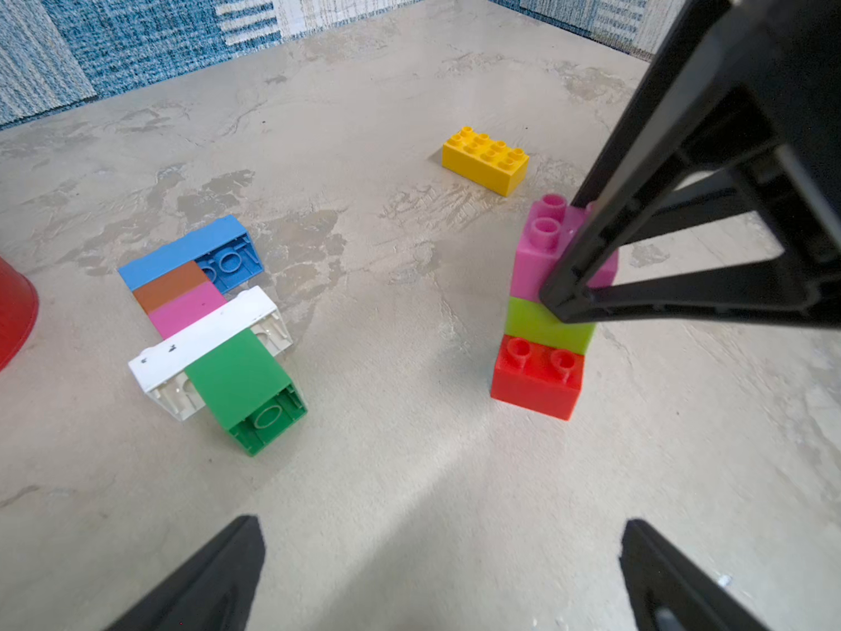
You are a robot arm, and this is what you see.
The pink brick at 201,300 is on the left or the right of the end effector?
Compared with the jaws, the pink brick at 201,300 is off to the left.
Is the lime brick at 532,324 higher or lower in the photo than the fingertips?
The lime brick at 532,324 is higher in the photo.
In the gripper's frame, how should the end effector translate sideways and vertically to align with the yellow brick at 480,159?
The in-plane displacement from the gripper axis to the yellow brick at 480,159 amounts to 2.7 cm right and 6.3 cm up.
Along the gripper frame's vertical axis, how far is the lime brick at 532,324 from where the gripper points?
The gripper's vertical error to the lime brick at 532,324, expressed in its own frame, is 2.2 cm up.
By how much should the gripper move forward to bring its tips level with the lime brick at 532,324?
Depth-wise, along the approach, the lime brick at 532,324 lies in front of the fingers by 6.9 cm.
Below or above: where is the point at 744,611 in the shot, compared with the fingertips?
In the shot, the point at 744,611 is below the fingertips.
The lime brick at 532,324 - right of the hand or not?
Yes
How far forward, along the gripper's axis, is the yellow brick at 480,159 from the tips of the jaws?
Measured along the approach axis, the fingertips are short of the yellow brick at 480,159 by 25.5 cm.
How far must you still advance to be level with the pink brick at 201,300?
Along where the gripper points, the separation between its tips and the pink brick at 201,300 is 10.6 cm.
